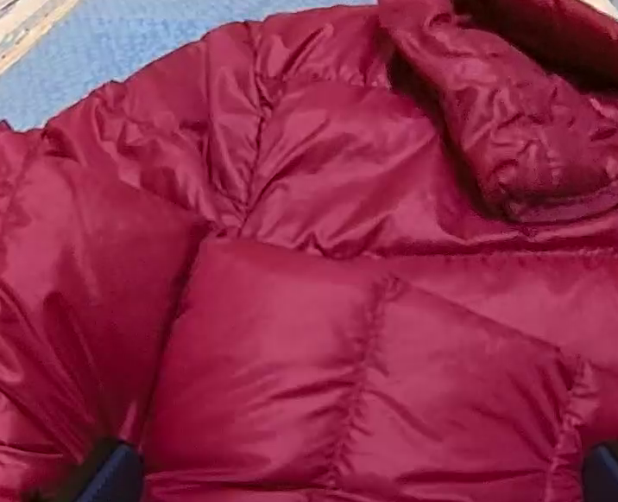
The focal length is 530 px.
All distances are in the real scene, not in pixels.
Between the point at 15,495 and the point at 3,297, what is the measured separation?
0.040 m

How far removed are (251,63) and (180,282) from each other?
0.084 metres

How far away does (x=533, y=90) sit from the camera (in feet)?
0.434

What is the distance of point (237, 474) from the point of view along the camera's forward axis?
97 mm

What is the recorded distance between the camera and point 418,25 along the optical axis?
0.151 meters

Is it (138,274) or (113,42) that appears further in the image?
(113,42)

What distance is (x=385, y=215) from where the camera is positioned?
129 mm

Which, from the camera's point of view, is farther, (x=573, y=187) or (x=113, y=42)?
(x=113, y=42)

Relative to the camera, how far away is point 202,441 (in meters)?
0.100

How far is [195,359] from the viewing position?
107mm

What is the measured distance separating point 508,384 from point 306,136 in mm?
83

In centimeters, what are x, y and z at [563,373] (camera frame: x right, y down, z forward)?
(5.4, 2.6, 10.2)

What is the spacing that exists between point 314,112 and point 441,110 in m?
0.036

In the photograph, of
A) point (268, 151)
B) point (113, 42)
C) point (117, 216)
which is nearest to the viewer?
point (117, 216)

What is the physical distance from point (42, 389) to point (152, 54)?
0.614ft

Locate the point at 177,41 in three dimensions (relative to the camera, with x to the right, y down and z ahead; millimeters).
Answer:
(-67, -105, 245)

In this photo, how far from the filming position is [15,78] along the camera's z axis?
24.2 cm

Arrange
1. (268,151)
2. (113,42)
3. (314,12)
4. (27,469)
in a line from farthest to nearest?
(113,42) → (314,12) → (268,151) → (27,469)

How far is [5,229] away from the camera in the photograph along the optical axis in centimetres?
10.4

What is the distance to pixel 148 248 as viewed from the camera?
4.40 inches

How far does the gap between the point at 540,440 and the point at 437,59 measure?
4.15 inches

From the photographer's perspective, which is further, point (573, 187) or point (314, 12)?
point (314, 12)

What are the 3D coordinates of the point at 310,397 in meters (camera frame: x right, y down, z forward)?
(0.000, 0.028, 0.101)
